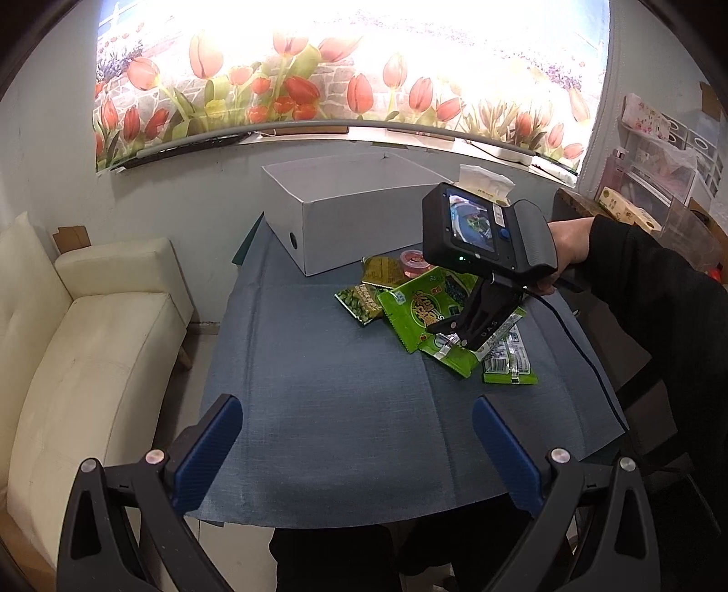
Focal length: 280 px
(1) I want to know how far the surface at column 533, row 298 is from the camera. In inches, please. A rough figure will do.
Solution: Roughly 17 in.
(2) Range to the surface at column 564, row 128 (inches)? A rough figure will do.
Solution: Roughly 21 in.
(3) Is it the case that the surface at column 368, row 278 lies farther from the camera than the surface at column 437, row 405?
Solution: Yep.
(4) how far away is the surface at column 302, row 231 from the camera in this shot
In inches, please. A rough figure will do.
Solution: Roughly 14 in.
